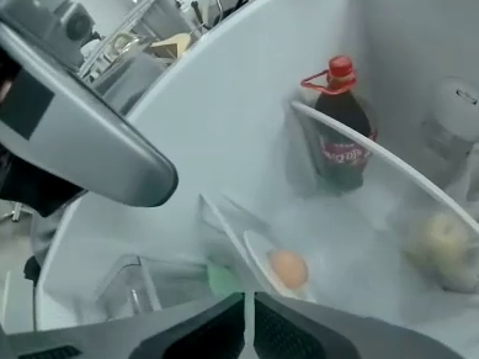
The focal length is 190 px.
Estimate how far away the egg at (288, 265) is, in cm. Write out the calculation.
Physical size ≈ 6.1 cm
Edge pixels: (277, 250), (303, 285)
Size in the image = √((303 − 277)² + (285 − 250)²) = 44 px
Depth = focal length × physical size ÷ size in the image = 190 × 6.1 ÷ 44 = 26.3 cm
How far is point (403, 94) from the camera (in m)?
0.266
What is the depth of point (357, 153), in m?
0.278
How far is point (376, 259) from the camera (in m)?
0.373
